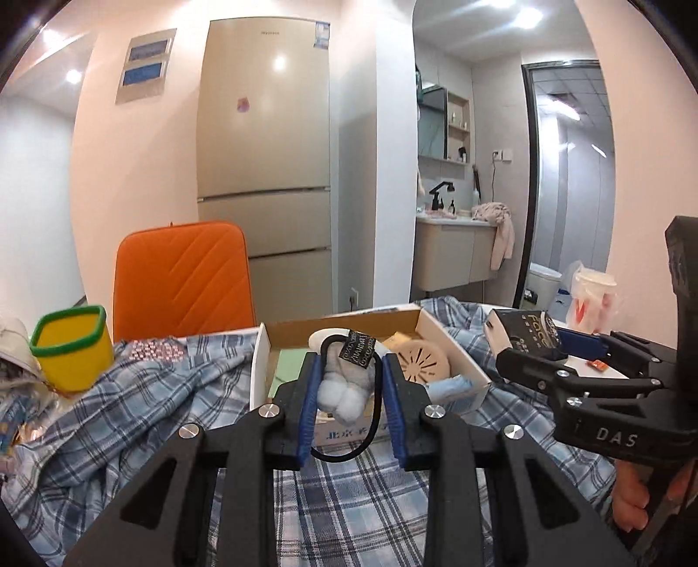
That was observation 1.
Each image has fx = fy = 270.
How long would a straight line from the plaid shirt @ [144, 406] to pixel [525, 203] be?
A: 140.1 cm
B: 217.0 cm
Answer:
B
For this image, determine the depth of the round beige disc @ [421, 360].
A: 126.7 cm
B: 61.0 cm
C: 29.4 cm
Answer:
C
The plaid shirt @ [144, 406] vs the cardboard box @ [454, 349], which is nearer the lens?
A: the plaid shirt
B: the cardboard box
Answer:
A
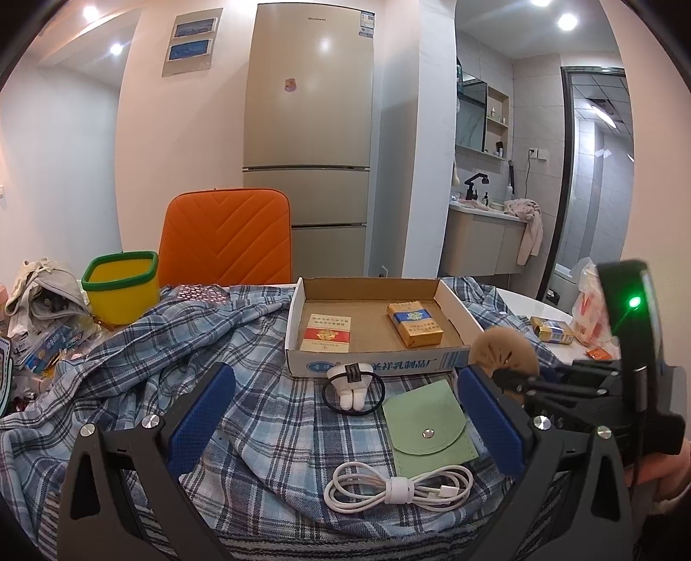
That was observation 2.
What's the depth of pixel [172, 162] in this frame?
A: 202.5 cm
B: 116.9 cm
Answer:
B
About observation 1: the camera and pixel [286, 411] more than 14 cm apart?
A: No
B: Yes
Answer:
A
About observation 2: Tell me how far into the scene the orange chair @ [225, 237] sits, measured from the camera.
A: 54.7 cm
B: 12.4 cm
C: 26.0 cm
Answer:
A
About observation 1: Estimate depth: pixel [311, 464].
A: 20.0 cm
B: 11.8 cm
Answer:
A
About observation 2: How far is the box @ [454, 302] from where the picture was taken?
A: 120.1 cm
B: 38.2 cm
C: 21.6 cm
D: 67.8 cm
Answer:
B
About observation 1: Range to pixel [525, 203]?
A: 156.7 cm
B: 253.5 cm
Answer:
A
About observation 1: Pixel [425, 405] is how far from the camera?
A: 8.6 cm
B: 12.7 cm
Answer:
A
